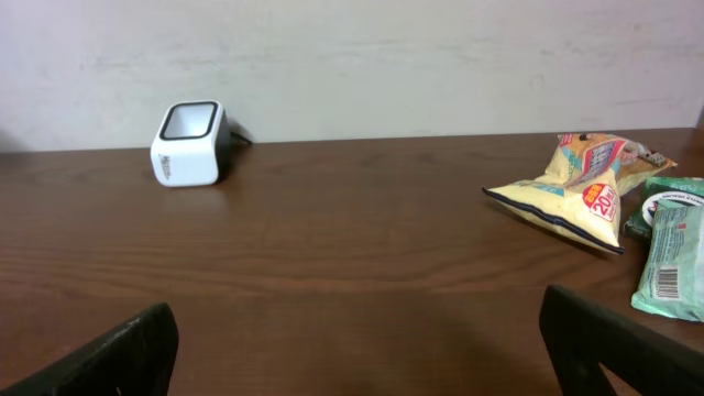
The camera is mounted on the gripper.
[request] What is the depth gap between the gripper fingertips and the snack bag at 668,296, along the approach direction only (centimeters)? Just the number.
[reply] 14.9
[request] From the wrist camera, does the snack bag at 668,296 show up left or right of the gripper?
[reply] right
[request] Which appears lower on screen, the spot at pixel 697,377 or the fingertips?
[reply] the spot at pixel 697,377
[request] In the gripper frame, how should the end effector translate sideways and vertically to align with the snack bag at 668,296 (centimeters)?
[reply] 24.8 right, 11.4 down
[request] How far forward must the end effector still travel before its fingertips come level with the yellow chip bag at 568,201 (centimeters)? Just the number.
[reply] 23.6
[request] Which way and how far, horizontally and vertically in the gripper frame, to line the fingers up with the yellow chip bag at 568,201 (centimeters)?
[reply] 20.8 right, 7.4 down
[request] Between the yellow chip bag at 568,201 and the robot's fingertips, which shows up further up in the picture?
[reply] the yellow chip bag at 568,201
